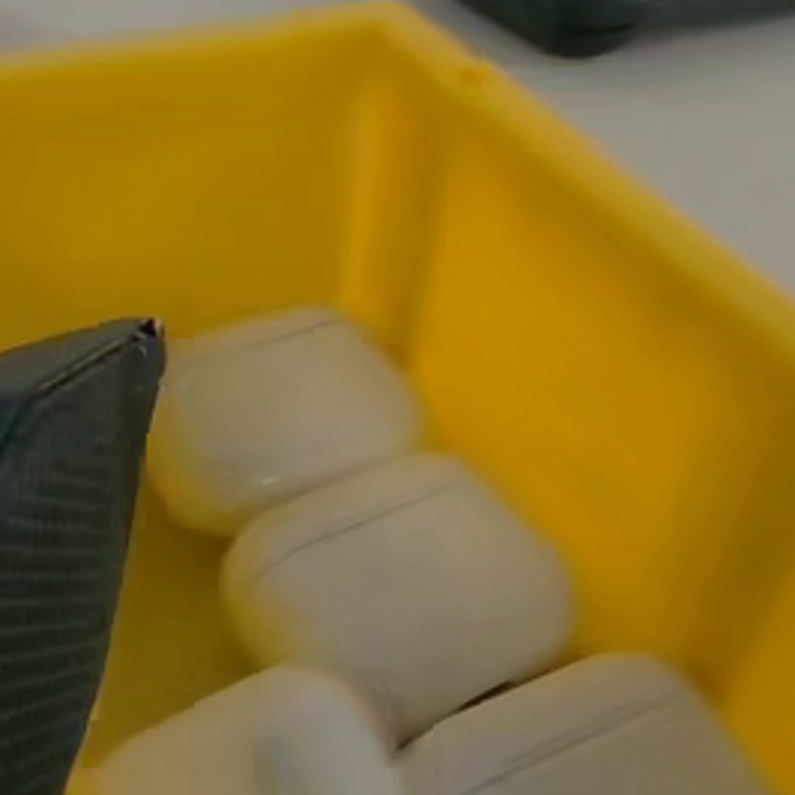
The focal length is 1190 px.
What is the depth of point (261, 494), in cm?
22.0
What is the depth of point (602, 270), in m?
0.204
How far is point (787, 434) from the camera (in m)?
0.179
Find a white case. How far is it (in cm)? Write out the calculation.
Position in the image: (398, 581)
Edge pixels: (264, 662), (528, 528)
Size in pixels = √((528 - 264)² + (662 - 528)²) = 296 px
Actual size ≈ 5.5 cm
Depth = focal length × actual size / size in pixels = 1190 × 5.5 / 296 = 22.1 cm
